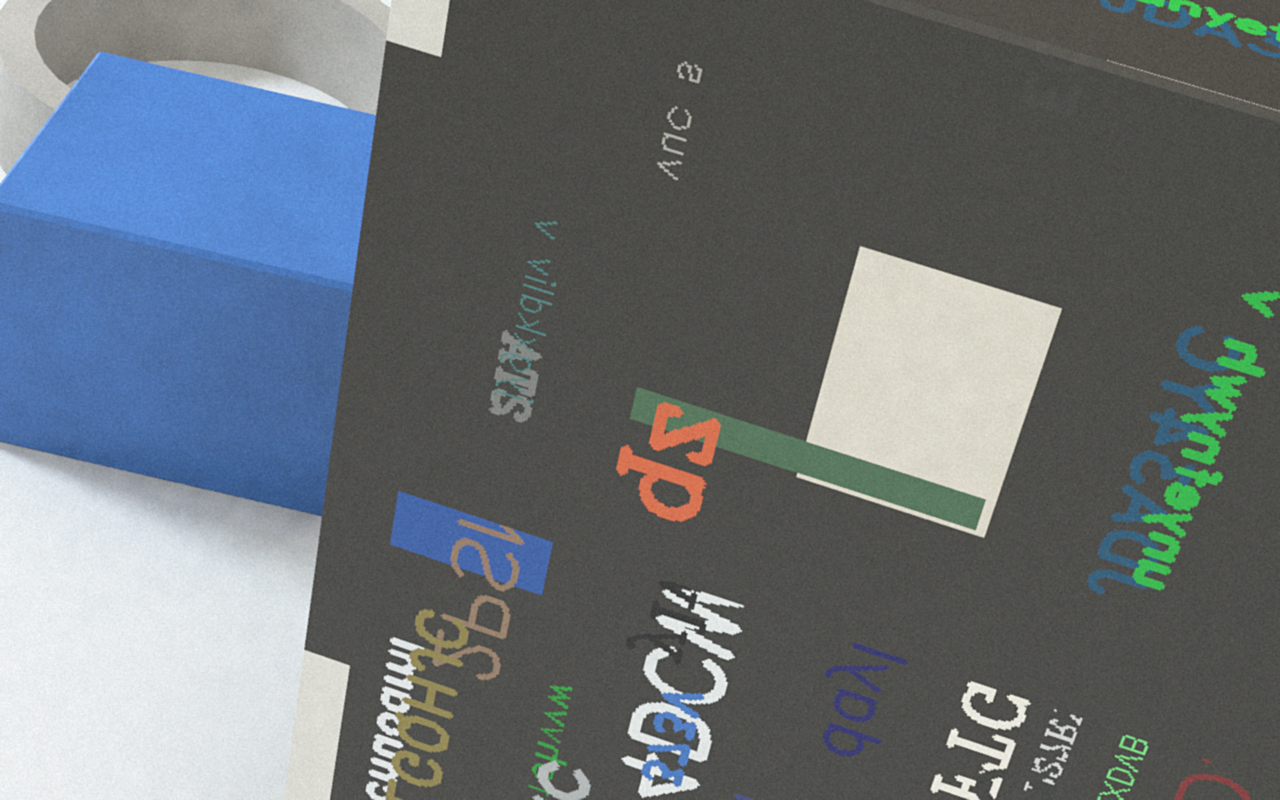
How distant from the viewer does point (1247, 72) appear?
0.769ft

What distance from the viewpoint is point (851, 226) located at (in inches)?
9.73

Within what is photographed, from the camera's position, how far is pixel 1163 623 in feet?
0.858

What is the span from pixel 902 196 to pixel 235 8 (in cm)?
32.3

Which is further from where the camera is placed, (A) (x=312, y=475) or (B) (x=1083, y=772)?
(A) (x=312, y=475)

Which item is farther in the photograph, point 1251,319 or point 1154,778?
point 1154,778

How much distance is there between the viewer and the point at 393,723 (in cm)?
30.3

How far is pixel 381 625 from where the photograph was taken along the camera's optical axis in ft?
0.966

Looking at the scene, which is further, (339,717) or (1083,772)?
(339,717)

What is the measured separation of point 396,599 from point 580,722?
2.7 centimetres

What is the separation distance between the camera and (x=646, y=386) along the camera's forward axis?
0.869 feet

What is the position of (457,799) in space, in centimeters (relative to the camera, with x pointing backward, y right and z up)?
(-30.6, -2.4, -5.2)

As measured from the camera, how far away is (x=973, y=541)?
0.863 ft

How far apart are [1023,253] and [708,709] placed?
2.94 inches

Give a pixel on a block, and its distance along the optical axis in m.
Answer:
(182, 280), 0.393 m

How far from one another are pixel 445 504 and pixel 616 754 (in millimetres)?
40

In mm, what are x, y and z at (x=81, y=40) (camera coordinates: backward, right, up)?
(-521, -123, 79)

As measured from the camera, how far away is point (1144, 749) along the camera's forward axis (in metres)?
0.271
